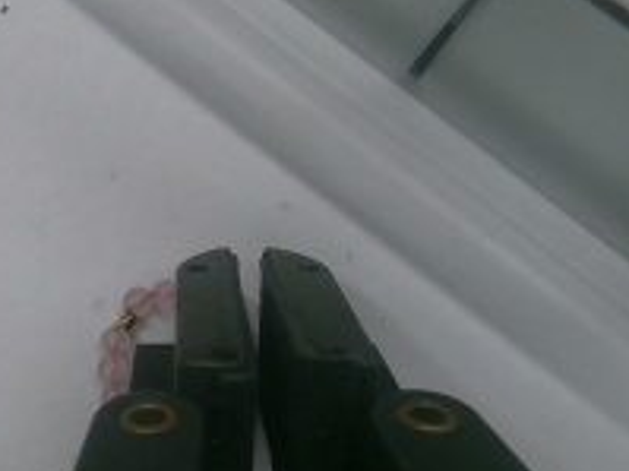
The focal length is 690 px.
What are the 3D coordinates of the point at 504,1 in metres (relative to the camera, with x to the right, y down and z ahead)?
(0.023, -0.029, 0.094)

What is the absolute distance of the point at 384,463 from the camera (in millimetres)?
68

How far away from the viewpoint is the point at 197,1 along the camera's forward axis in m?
0.12

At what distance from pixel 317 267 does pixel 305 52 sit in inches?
1.89

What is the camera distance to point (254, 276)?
0.11 metres

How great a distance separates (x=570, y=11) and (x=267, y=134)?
5.0cm

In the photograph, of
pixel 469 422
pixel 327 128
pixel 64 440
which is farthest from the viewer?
pixel 327 128

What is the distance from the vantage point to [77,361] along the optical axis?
0.10 m

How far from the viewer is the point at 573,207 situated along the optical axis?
127 millimetres

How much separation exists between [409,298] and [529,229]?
0.082ft

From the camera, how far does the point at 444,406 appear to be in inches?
2.93

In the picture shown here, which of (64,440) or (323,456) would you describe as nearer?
(323,456)

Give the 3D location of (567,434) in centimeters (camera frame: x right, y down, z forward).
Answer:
(4.0, 3.3, 12.0)

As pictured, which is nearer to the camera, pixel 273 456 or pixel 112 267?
pixel 273 456

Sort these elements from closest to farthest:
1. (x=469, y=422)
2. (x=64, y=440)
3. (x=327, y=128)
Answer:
(x=469, y=422)
(x=64, y=440)
(x=327, y=128)

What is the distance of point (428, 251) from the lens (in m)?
0.12

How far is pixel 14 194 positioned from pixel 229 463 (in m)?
0.06

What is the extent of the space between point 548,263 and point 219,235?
0.06 metres

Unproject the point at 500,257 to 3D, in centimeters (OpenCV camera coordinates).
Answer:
(3.1, 0.4, 12.5)

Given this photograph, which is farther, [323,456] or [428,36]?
[428,36]

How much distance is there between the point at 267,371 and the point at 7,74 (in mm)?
69

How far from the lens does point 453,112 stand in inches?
4.89

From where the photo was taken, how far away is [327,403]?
7.6 cm
